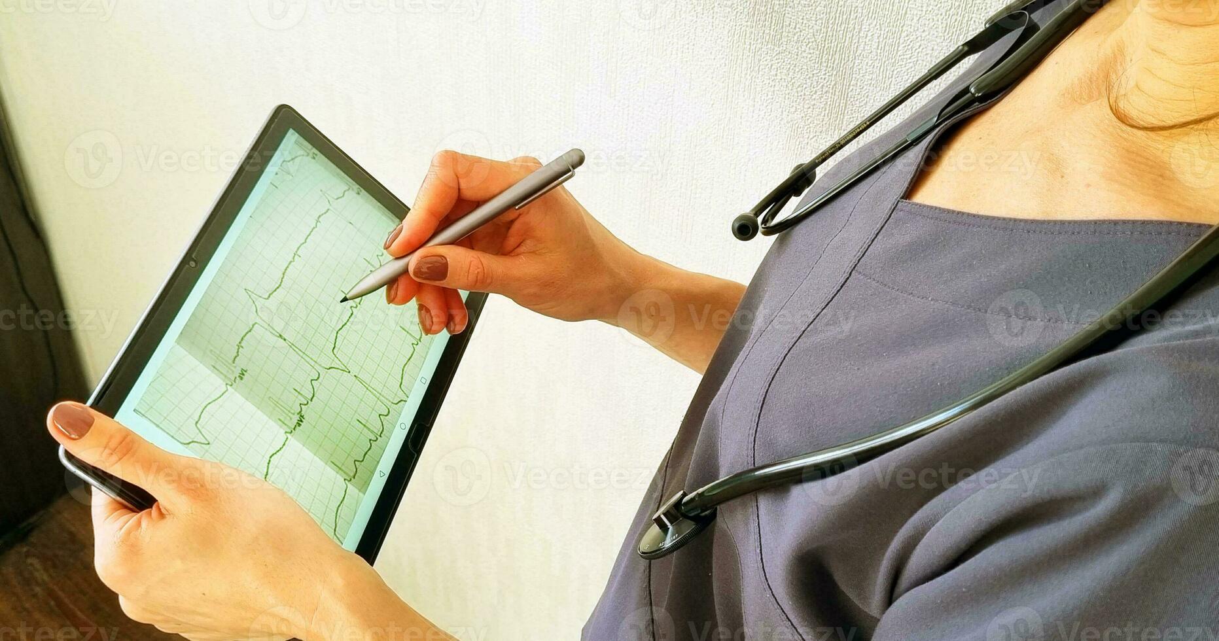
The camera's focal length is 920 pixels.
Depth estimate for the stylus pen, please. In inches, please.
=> The distance between the lens and the stylus pen is 18.9 inches.
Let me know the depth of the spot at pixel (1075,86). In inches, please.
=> The camera is separated from the spot at pixel (1075,86) by 15.4 inches.
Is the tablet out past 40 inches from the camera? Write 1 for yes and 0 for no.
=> 0
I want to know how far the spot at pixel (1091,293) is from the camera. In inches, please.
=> In camera coordinates, the spot at pixel (1091,293) has a depth of 12.7 inches.
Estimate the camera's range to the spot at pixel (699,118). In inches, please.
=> The camera's distance to the spot at pixel (699,118) comes out to 25.3 inches.
